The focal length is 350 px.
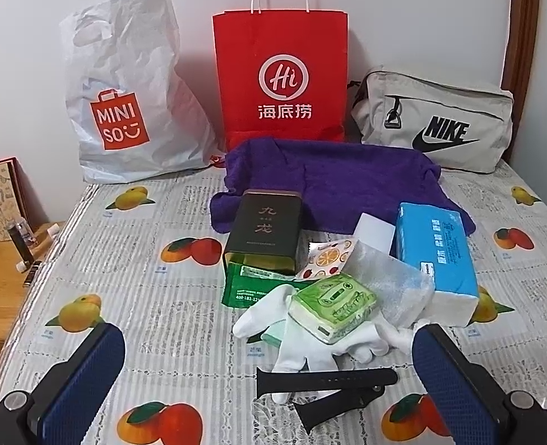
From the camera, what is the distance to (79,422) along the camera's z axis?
71 mm

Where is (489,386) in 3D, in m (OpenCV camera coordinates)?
(0.057, 0.043, 0.070)

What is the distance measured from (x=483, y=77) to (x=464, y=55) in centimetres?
8.6

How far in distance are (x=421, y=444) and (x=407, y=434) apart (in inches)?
0.67

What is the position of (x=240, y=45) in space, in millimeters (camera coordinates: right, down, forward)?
(-55, -298, 524)

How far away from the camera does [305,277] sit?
1.189ft

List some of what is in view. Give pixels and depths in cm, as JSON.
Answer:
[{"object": "plastic bag", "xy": [123, 90], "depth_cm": 46.0}, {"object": "pouch", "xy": [437, 121], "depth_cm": 58.4}, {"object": "gloves", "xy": [304, 343], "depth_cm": 29.7}, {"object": "watch strap", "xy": [325, 379], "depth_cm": 29.0}, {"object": "towel", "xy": [331, 180], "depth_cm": 57.8}, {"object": "paper bag", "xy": [281, 74], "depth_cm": 55.5}]

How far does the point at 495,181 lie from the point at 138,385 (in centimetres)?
70.6

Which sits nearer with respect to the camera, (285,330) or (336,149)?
(285,330)

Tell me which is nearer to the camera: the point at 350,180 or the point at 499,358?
the point at 499,358

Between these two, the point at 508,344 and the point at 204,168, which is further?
the point at 204,168

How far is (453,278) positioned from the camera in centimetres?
32.8

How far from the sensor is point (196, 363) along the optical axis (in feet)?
1.046

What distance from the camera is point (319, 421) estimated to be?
259 millimetres

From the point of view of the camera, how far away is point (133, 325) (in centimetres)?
35.7

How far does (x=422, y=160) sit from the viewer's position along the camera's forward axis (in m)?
0.585

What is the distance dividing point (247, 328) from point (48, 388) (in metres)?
0.262

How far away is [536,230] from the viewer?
47.7 centimetres
